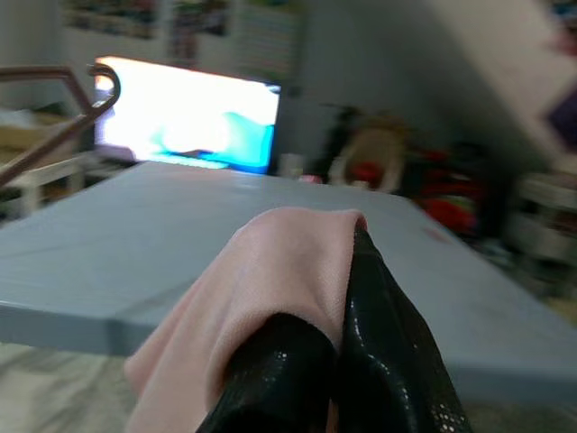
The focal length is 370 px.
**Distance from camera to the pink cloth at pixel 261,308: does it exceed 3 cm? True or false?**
true

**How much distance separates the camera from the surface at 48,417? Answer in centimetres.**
Looks like 101.0 cm.

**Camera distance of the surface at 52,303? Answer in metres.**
It's about 0.334 m away.

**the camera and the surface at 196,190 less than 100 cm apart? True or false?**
true

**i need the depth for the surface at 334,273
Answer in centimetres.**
Close to 7.0 cm.

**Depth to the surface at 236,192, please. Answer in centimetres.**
86.5 cm from the camera.

